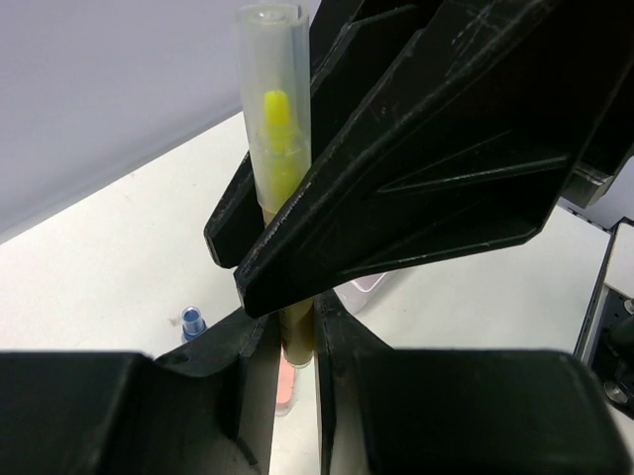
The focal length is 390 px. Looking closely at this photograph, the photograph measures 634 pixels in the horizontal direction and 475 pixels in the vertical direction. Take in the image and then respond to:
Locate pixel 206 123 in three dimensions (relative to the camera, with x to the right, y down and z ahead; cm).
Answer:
(-20.8, -23.5, 75.3)

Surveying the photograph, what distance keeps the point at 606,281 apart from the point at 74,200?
85.6 centimetres

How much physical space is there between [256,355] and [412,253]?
0.143ft

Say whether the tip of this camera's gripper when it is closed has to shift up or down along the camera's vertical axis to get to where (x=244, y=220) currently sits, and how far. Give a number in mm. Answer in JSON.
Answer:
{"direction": "up", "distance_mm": 22}

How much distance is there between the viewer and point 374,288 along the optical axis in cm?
49.1

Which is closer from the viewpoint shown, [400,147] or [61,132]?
[400,147]

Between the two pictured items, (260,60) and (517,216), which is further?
(517,216)

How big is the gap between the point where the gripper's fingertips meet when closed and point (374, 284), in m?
0.338

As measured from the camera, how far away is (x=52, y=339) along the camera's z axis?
0.452 meters

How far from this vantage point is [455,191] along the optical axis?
0.096m

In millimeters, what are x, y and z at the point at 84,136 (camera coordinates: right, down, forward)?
(-338, -159, 566)

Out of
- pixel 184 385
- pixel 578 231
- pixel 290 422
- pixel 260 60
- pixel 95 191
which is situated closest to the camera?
pixel 184 385

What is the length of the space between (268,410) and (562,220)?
0.768 m

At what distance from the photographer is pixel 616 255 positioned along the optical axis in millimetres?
662

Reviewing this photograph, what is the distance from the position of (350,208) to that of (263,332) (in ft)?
0.123

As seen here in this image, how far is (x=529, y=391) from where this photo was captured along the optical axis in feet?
0.105

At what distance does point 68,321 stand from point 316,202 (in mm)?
506

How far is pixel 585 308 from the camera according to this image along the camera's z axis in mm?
587

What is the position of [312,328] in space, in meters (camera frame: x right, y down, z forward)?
(0.000, 0.026, 0.119)

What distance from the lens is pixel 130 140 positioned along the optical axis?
64.1cm

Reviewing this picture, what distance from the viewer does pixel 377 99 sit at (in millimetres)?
69

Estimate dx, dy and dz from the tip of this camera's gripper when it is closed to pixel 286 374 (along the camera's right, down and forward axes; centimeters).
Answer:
(-2.4, 13.0, 28.2)

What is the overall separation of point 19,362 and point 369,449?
0.031 meters

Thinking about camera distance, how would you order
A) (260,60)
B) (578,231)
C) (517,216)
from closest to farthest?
(260,60)
(517,216)
(578,231)

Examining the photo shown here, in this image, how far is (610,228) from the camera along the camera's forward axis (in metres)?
0.743

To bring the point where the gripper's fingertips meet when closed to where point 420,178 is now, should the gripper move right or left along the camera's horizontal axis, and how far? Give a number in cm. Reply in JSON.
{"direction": "right", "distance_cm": 2.8}
